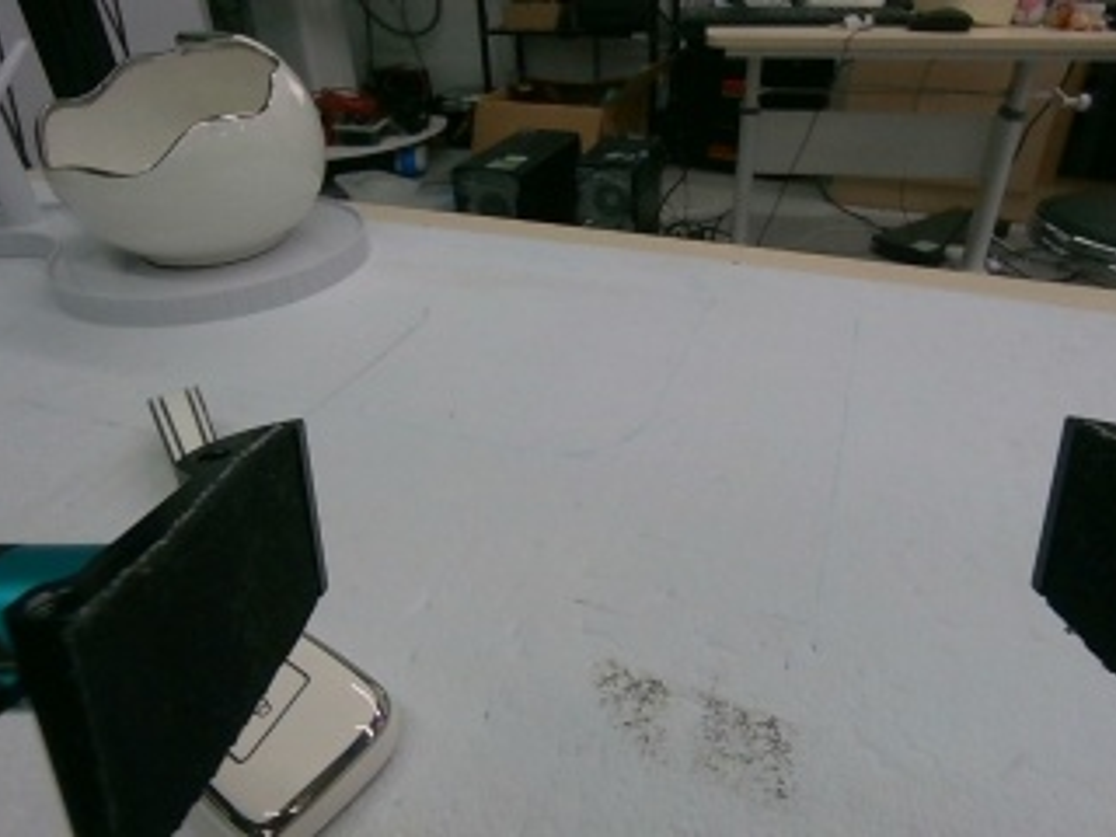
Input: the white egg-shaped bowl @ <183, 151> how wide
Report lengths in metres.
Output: 0.129 m.
